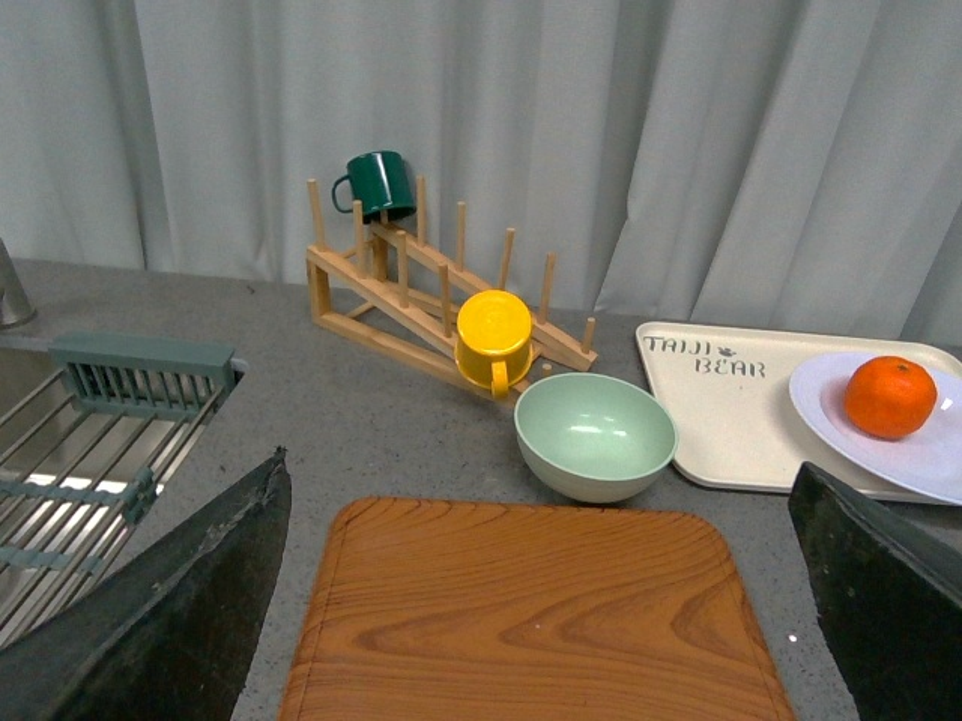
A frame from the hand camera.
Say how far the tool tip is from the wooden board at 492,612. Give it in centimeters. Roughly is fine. 33 cm
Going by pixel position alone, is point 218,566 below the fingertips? yes
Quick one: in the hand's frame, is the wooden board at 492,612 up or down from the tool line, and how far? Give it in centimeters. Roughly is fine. 27 cm down
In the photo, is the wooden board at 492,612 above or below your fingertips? below
